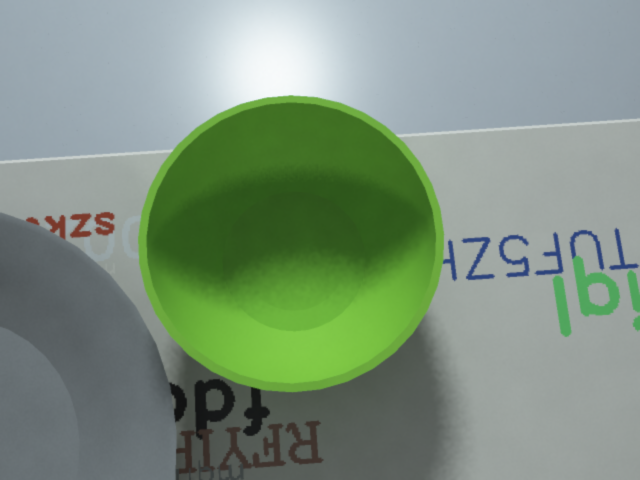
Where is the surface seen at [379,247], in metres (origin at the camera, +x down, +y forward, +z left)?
(0.003, 0.301, -0.024)

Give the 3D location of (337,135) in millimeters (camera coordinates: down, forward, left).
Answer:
(-42, 292, -7)

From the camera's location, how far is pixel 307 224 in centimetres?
30.9

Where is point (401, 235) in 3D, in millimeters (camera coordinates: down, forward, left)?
(-2, 293, -33)

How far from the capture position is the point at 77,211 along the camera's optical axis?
12.34 inches

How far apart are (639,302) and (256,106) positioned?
17.7 cm

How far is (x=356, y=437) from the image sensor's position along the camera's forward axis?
0.292m

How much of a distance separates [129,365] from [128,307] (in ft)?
0.073

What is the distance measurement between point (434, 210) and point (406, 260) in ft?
0.093

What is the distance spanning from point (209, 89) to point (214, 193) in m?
1.042

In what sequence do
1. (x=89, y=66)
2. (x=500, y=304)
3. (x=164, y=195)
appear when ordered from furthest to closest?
(x=89, y=66) → (x=500, y=304) → (x=164, y=195)

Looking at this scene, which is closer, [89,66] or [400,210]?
[400,210]

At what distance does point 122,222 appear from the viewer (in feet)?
1.025

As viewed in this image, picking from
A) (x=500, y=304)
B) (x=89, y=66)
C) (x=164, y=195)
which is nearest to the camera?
(x=164, y=195)

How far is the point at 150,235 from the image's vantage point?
0.269 m

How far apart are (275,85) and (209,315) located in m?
1.061

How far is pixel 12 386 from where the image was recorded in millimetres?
291

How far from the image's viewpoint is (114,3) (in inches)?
52.74

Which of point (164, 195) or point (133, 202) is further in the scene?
point (133, 202)

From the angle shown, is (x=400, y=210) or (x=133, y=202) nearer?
(x=400, y=210)

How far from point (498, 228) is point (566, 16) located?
45.95 inches

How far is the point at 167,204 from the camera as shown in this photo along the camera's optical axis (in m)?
0.280

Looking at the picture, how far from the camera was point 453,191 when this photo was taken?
31.7cm
